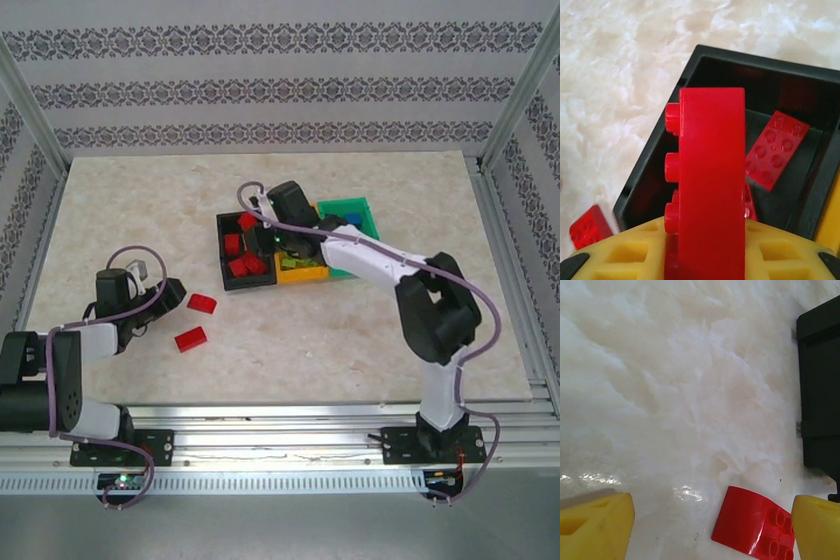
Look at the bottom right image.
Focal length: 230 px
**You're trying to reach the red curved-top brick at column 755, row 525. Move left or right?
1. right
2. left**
1

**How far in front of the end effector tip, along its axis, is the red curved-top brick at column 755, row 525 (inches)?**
0.7in

